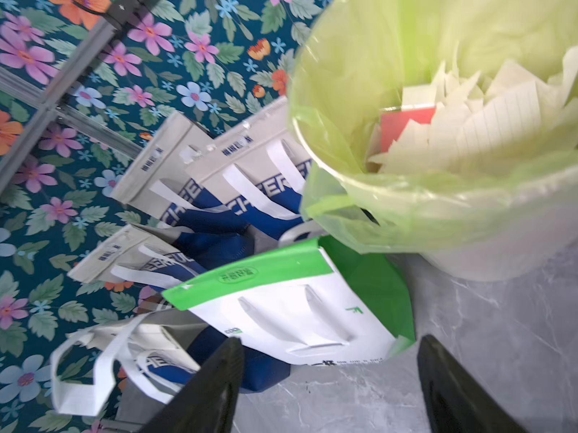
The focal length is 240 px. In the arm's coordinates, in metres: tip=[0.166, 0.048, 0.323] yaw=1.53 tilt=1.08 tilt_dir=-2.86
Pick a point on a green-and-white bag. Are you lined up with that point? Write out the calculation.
Green-and-white bag: pixel (288, 311)
Going straight down, the gripper lands at: (445, 360)
Offset right in the picture ≈ -0.109 m
Offset up in the picture ≈ 0.038 m
Picture right, in the arm's axes = (cos(yaw), sin(yaw)) = (cos(1.53), sin(1.53)) = (0.041, 0.999)
Picture up, in the arm's axes = (-sin(yaw), cos(yaw)) = (-0.999, 0.041)
Move = offset right × picture right + offset up × picture up = -0.109 × (0.041, 0.999) + 0.038 × (-0.999, 0.041) = (-0.042, -0.107) m
New position = tip + move = (0.166, 0.048) + (-0.042, -0.107) = (0.124, -0.059) m
Length of the move = √((-0.042)² + (-0.107)²) = 0.115 m
Lined up (within 0.02 m)? 0.115 ≥ 0.02, so no
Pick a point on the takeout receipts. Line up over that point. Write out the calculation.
Takeout receipts: pixel (472, 131)
Going straight down, the gripper lands at: (445, 360)
Offset right in the picture ≈ 0.093 m
Offset up in the picture ≈ 0.188 m
Picture right, in the arm's axes = (cos(yaw), sin(yaw)) = (cos(1.53), sin(1.53)) = (0.041, 0.999)
Picture up, in the arm's axes = (-sin(yaw), cos(yaw)) = (-0.999, 0.041)
Move = offset right × picture right + offset up × picture up = 0.093 × (0.041, 0.999) + 0.188 × (-0.999, 0.041) = (-0.184, 0.101) m
New position = tip + move = (0.166, 0.048) + (-0.184, 0.101) = (-0.018, 0.149) m
Length of the move = √((-0.184)² + 0.101²) = 0.210 m
Lined up before moving (within 0.02 m)? 0.210 ≥ 0.02, so no
